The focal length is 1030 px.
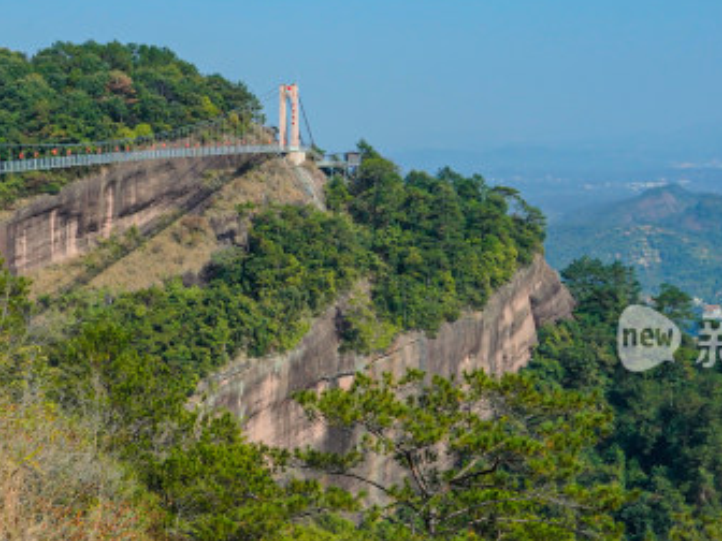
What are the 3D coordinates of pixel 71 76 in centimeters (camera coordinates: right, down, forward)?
(-1700, -1144, 5948)

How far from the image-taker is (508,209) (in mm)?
67757

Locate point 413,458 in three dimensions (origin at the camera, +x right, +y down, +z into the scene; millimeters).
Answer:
(832, 3056, 16708)

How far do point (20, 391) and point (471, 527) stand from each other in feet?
30.5

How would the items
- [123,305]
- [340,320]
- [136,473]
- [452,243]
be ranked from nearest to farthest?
[136,473]
[123,305]
[340,320]
[452,243]

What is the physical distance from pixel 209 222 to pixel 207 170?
5625 mm

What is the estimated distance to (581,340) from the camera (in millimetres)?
64754

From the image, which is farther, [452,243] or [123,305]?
[452,243]

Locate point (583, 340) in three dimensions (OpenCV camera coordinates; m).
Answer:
(13.41, 4.35, 64.77)

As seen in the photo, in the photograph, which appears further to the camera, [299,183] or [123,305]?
[299,183]

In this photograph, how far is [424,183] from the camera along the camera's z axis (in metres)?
64.5

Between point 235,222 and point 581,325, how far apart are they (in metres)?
25.2

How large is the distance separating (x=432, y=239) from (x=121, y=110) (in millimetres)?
19408

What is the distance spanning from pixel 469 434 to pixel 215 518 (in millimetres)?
4400

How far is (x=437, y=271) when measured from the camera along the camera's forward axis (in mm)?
55054

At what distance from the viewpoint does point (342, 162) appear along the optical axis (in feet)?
231

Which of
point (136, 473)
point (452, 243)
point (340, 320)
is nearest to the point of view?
point (136, 473)

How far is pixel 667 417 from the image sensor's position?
52.9 m

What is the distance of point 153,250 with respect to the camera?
48.2m

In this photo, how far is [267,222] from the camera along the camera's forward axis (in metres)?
51.7

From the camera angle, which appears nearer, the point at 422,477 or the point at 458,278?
the point at 422,477

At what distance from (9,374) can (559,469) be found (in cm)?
853

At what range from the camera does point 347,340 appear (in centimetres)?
4776
